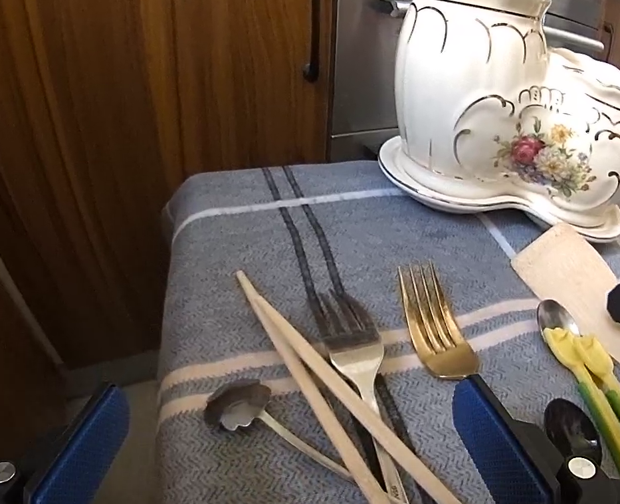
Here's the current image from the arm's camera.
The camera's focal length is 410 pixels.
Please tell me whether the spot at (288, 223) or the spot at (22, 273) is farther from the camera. The spot at (22, 273)
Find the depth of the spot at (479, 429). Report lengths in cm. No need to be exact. 9 centimetres
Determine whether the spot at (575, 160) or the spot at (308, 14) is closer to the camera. The spot at (575, 160)
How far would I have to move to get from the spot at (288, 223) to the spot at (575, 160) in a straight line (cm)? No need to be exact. 18 centimetres
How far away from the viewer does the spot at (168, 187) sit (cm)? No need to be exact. 48 centimetres
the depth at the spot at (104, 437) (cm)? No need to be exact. 9 centimetres
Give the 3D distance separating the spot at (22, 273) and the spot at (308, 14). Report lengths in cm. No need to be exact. 49 centimetres
